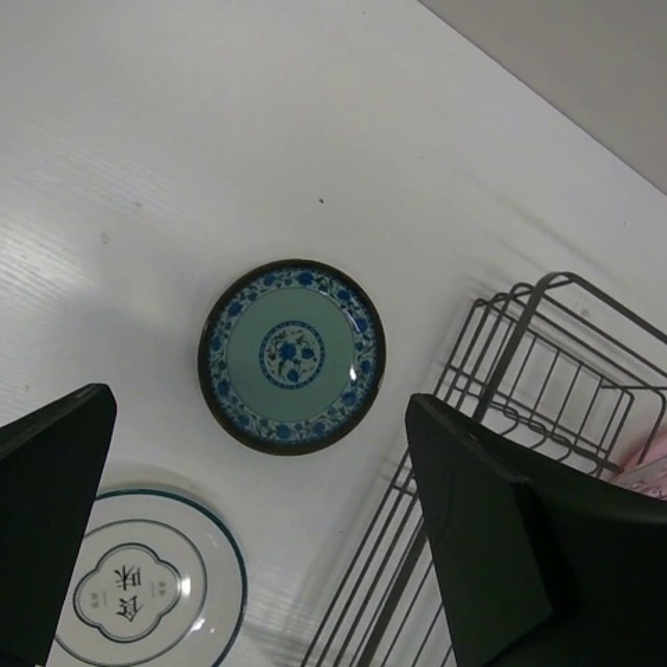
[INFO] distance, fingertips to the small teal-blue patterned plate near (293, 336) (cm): 27.8
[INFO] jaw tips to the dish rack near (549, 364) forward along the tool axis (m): 0.225
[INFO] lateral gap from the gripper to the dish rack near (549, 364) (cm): right 25.8
